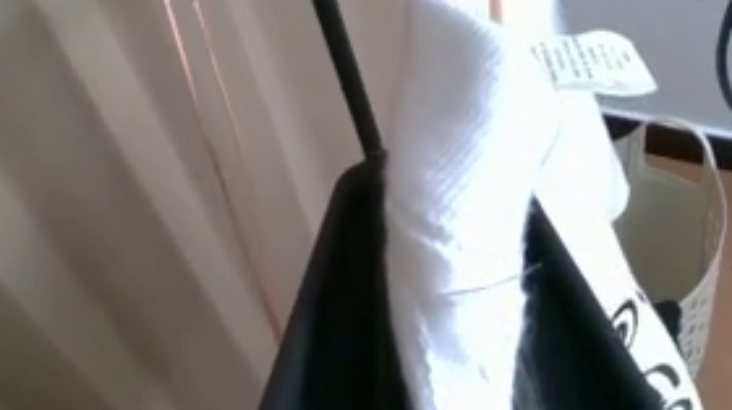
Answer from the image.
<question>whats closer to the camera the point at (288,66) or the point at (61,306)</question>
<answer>The point at (61,306)</answer>
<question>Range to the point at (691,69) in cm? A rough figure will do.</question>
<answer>~174 cm</answer>
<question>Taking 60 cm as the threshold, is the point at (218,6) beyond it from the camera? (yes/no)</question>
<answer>Yes</answer>
